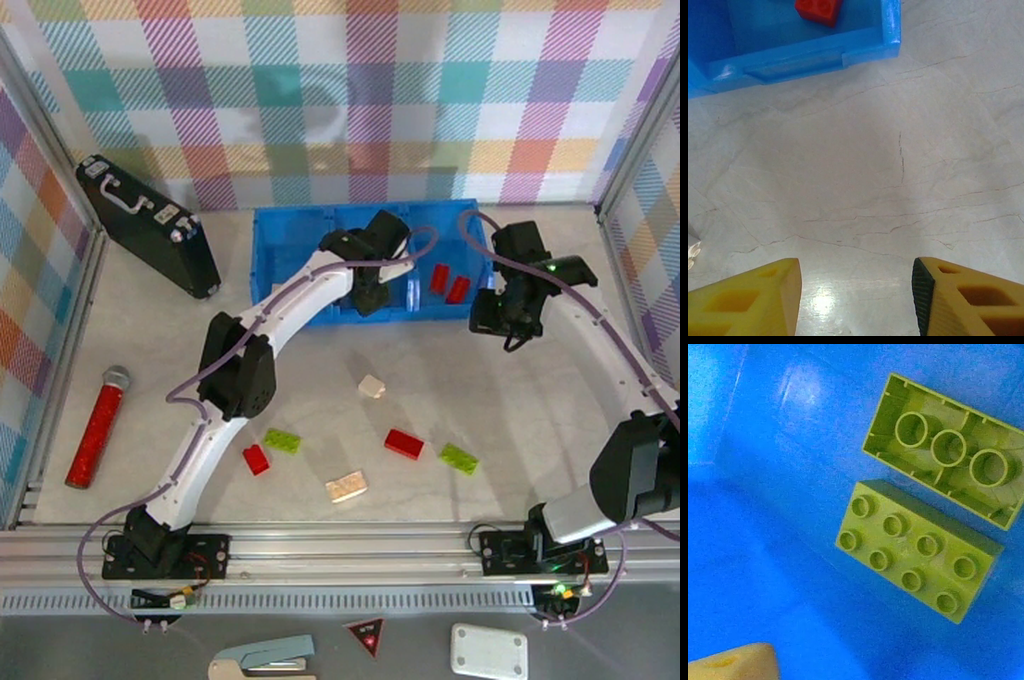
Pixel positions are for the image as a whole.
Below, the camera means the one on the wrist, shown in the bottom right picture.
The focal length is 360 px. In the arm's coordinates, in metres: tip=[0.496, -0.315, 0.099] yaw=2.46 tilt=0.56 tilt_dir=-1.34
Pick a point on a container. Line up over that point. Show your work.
Container: pixel (693, 534)
Going straight down, the gripper lands at: (969, 605)
Error right in the picture ≈ -0.119 m
Error up in the picture ≈ 0.023 m
Picture right, in the arm's axes = (cos(yaw), sin(yaw)) = (cos(2.46), sin(2.46)) = (-0.777, 0.630)
Picture up, in the arm's axes = (-sin(yaw), cos(yaw)) = (-0.630, -0.777)
Move = error right × picture right + error up × picture up = -0.119 × (-0.777, 0.630) + 0.023 × (-0.630, -0.777) = (0.078, -0.093) m
Goal = tip + move = (0.496, -0.315) + (0.078, -0.093) = (0.574, -0.408) m
Length of the move = √(0.078² + (-0.093)²) = 0.121 m
Lined up already (within 0.02 m)? 0.121 ≥ 0.02, so no
